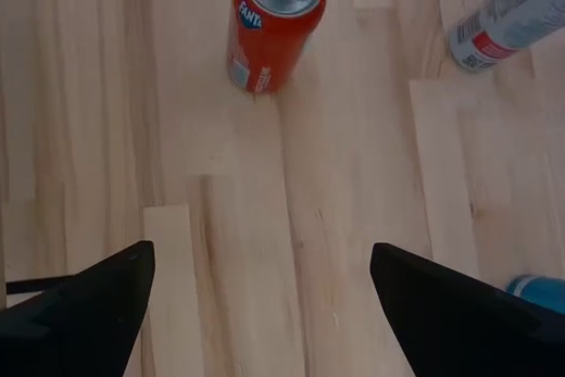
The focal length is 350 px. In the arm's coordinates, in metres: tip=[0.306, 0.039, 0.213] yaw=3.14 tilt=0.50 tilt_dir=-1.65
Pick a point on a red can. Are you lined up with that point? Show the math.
Red can: pixel (272, 23)
Spot straight below the gripper: (237, 255)
Offset right in the picture ≈ 0.018 m
Offset up in the picture ≈ 0.150 m
Picture right, in the arm's axes = (cos(yaw), sin(yaw)) = (cos(3.14), sin(3.14)) = (-1.000, 0.002)
Picture up, in the arm's axes = (-sin(yaw), cos(yaw)) = (-0.002, -1.000)
Move = offset right × picture right + offset up × picture up = 0.018 × (-1.000, 0.002) + 0.150 × (-0.002, -1.000) = (-0.018, -0.150) m
Target = tip + move = (0.306, 0.039) + (-0.018, -0.150) = (0.288, -0.111) m
Length of the move = √((-0.018)² + (-0.150)²) = 0.151 m
Lined up (within 0.02 m)? 0.151 ≥ 0.02, so no
